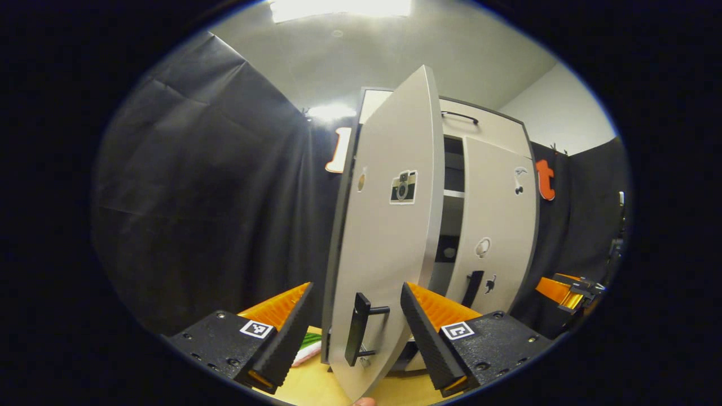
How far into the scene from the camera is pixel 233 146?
1.678 feet

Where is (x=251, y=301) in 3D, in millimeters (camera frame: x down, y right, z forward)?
(521, -525, 635)

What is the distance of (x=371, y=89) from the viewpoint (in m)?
0.441

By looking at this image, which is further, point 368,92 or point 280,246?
point 280,246

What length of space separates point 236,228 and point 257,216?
0.501 ft

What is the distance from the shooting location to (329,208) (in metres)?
1.073

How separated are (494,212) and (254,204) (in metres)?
0.869

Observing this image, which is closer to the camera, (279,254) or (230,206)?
(230,206)

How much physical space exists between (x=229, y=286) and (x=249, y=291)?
6.45 inches

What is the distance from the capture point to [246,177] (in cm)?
62.7

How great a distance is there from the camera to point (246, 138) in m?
0.569

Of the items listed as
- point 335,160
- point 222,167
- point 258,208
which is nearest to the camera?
point 222,167

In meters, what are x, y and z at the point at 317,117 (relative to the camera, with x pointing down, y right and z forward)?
(-0.717, -0.309, 1.123)

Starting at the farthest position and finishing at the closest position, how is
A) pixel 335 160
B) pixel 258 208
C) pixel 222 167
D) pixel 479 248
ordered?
pixel 335 160, pixel 258 208, pixel 222 167, pixel 479 248

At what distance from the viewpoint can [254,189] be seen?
0.695 m

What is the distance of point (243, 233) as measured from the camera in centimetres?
63.6

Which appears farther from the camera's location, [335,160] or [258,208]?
[335,160]

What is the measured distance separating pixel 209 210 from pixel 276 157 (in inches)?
19.40

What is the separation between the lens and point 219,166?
1.528 feet

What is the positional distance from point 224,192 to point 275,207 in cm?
39.2

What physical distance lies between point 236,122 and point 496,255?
3.065 ft

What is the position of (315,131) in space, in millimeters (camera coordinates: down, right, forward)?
(-586, -310, 1122)

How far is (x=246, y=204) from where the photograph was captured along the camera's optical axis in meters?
0.646
